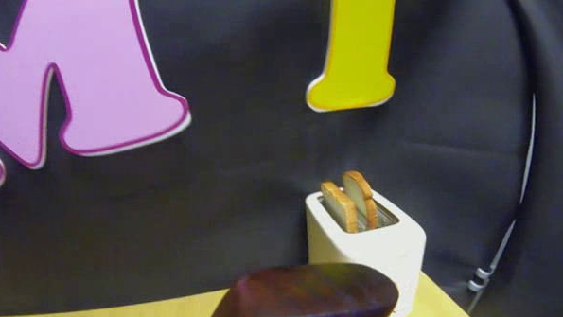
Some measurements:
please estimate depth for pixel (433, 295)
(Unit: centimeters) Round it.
The distance between the lens and pixel (433, 295) is 43 centimeters.
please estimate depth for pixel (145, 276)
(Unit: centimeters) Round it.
The distance between the lens and pixel (145, 276) is 43 centimeters.
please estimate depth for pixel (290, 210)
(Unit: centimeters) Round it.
The distance between the lens and pixel (290, 210) is 49 centimeters.
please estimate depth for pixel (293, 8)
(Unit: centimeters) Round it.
The distance between the lens and pixel (293, 8) is 34 centimeters.
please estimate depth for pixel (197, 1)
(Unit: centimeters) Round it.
The distance between the lens and pixel (197, 1) is 30 centimeters.
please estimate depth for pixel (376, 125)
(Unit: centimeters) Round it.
The distance between the lens and pixel (376, 125) is 48 centimeters.
